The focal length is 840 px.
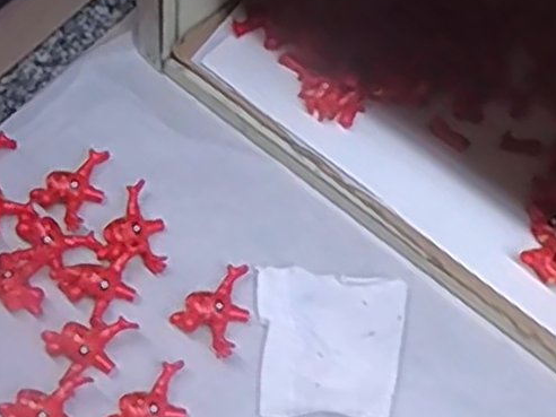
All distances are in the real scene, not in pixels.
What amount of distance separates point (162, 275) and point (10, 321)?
3.20 inches

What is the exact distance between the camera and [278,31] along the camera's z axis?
487 mm

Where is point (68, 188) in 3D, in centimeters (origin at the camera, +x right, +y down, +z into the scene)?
(-11.2, -1.1, 44.0)

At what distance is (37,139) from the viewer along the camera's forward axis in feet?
1.513

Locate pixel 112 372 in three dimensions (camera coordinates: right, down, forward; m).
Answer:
(-0.081, 0.081, 0.403)

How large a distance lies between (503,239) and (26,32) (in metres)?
0.292

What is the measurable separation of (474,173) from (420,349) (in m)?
0.101

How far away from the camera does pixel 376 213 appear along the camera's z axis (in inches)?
17.72

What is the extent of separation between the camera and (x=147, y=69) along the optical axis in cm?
48.7

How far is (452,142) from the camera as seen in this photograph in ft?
1.530

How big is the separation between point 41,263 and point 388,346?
0.593 ft

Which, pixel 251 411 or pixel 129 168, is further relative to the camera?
pixel 129 168

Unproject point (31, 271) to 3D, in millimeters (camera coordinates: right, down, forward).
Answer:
(-126, 32, 417)

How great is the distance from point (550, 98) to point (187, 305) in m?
0.234

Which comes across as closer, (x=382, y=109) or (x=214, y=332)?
(x=214, y=332)

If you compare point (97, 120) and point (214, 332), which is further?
point (97, 120)

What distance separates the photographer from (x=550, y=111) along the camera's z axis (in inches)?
19.13

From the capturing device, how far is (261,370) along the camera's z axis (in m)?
0.414

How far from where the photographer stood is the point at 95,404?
394mm

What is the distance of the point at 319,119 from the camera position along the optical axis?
0.464m

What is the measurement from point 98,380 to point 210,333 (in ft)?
0.198
